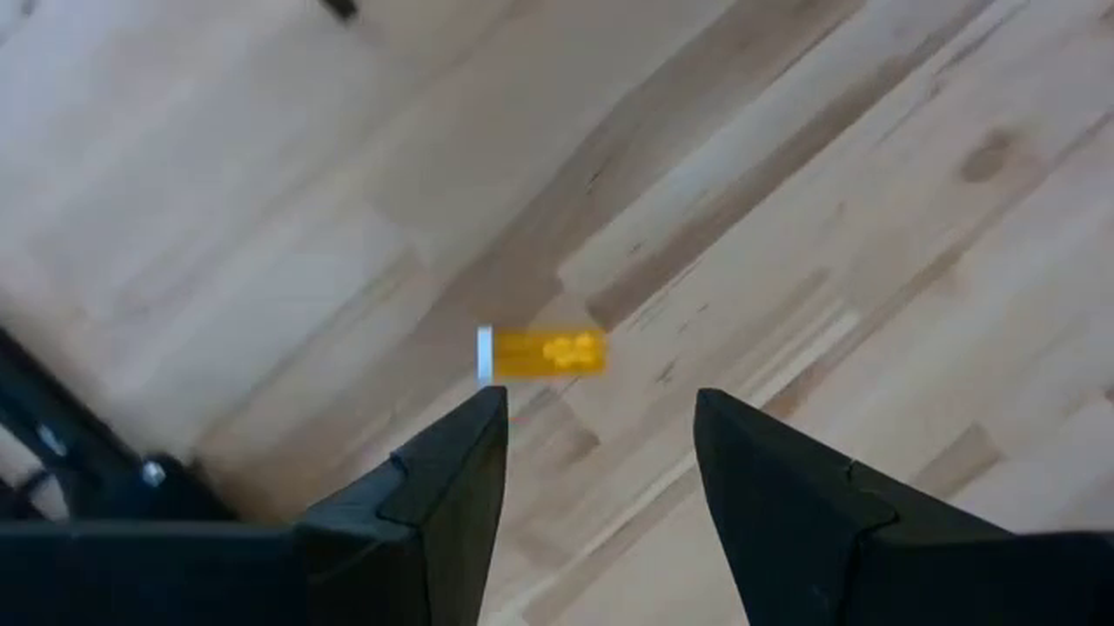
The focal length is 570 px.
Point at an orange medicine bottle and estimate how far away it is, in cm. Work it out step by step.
Location: (543, 353)
Opposite edges: (476, 356), (604, 356)
Size in the image = 604 - 476 = 128 px
True size ≈ 6.7 cm
Depth = focal length · true size / size in the image = 570 · 6.7 / 128 = 29.8 cm
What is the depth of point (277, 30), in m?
0.264
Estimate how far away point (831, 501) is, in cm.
6.4
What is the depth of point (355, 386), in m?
0.288
